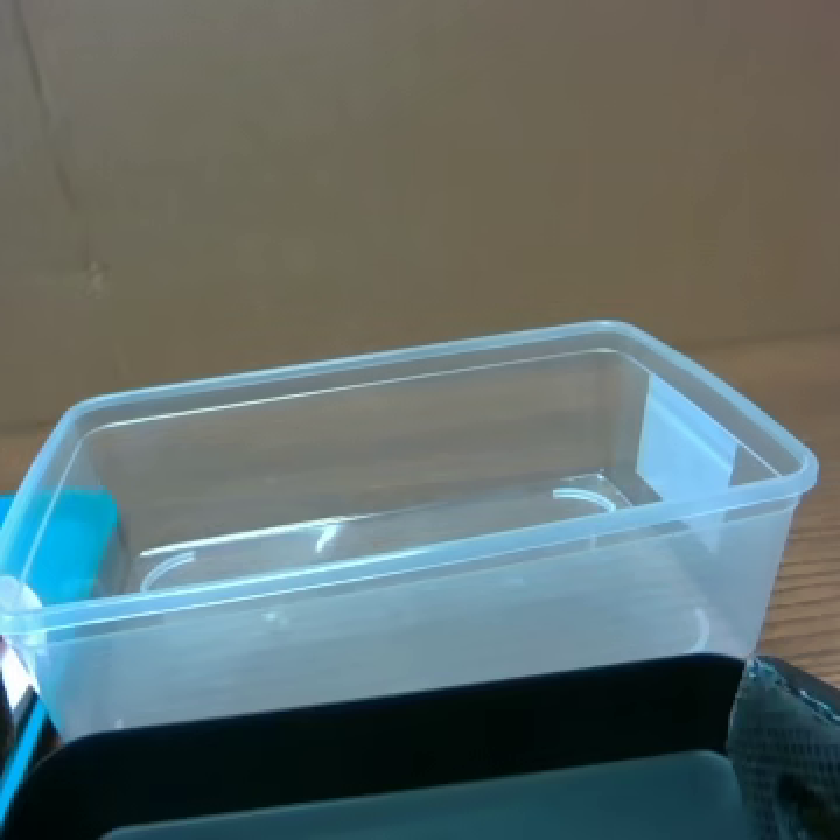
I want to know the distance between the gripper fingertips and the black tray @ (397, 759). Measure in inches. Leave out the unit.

8.1

